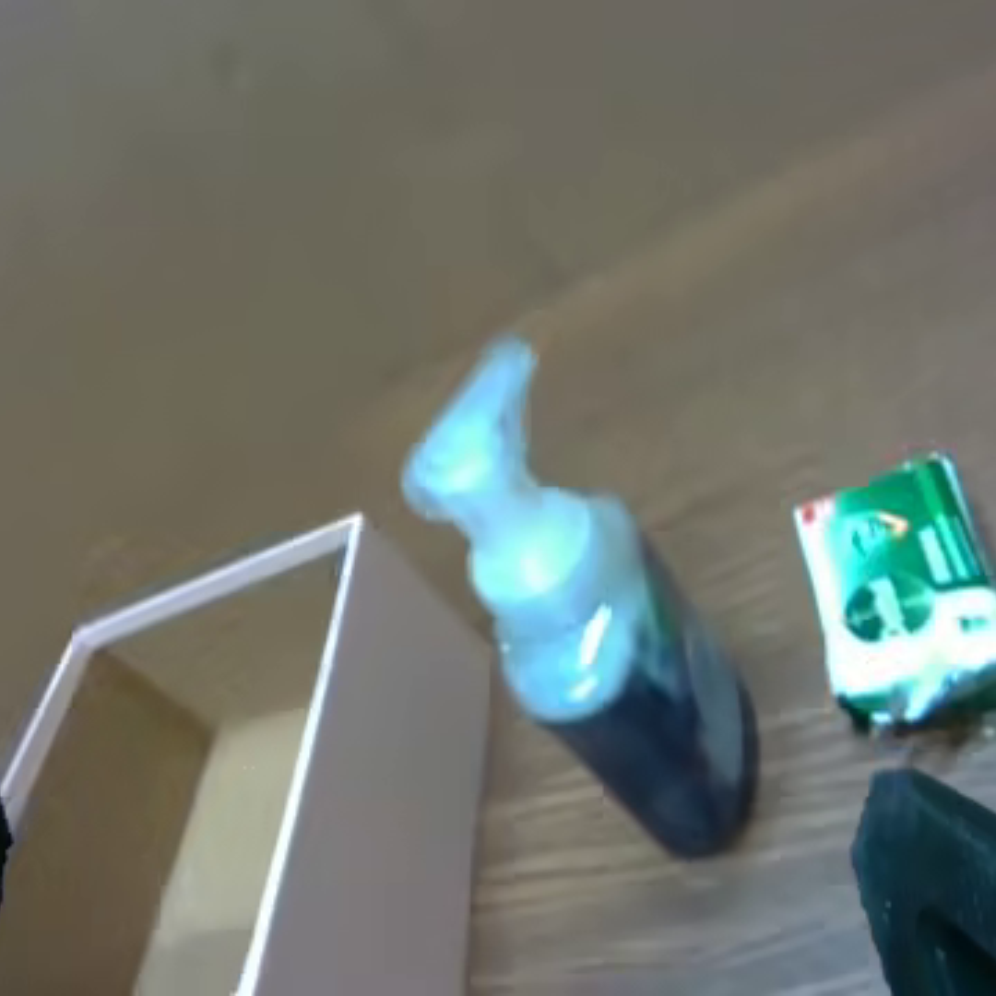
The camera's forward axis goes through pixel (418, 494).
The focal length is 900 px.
Using camera axes x right, y down, z forward, what displacement in metres would take the gripper's fingertips to the green soap packet? (0.159, 0.011, 0.183)
Work out the vector from the gripper's fingertips to the bottle, giving x, y, z in metres along the camera axes x right, y down, z forward. (0.058, 0.017, 0.160)
